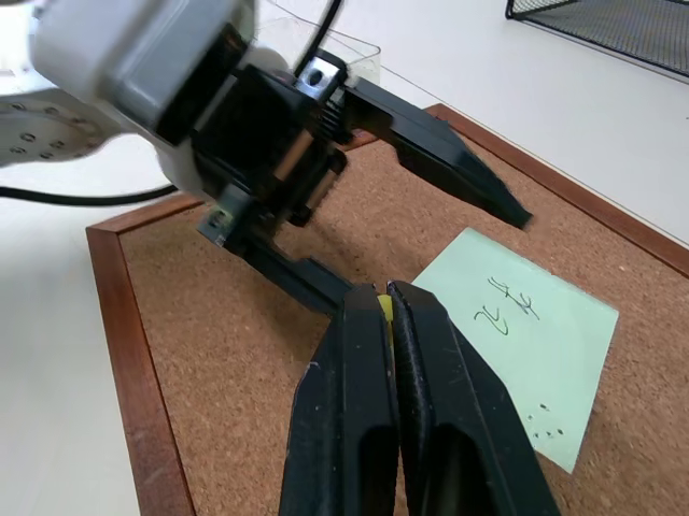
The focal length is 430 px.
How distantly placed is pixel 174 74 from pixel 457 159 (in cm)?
8.7

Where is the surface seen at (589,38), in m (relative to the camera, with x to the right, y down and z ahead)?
(0.277, -0.246, 0.464)

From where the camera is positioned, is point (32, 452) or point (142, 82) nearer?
point (142, 82)

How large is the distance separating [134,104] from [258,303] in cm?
14.0

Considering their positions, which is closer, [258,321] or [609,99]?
[258,321]

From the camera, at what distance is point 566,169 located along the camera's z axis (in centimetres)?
30.5

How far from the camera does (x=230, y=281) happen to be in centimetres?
23.3

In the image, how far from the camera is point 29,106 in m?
0.166

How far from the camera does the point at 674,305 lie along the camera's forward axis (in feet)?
0.678

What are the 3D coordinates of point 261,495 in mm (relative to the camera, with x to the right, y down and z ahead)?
(-30, 89, 158)

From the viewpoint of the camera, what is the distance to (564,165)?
309 mm

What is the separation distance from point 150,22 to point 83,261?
210 millimetres

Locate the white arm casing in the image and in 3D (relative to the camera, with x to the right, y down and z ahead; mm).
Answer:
[130,55], at (-45, -44, 91)

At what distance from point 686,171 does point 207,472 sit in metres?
0.354

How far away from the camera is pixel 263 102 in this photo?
5.07 inches

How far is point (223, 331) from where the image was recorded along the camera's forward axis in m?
0.209

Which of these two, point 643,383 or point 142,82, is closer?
point 142,82

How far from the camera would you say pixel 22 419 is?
0.189 m
